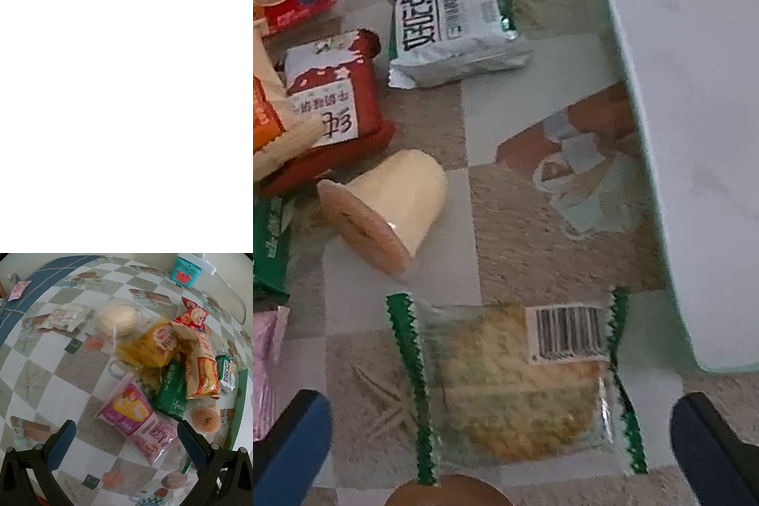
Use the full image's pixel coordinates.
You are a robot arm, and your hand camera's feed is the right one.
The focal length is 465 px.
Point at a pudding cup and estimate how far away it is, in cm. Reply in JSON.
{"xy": [388, 209], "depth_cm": 14.5}
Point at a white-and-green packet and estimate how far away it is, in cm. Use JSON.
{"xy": [456, 24], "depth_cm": 17.7}
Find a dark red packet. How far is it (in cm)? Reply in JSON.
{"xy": [339, 96], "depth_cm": 17.7}
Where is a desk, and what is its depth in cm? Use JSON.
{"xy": [489, 216], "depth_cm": 17.7}
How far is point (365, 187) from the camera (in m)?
0.145
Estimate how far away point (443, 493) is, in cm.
15.1
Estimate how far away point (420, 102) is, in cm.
20.0
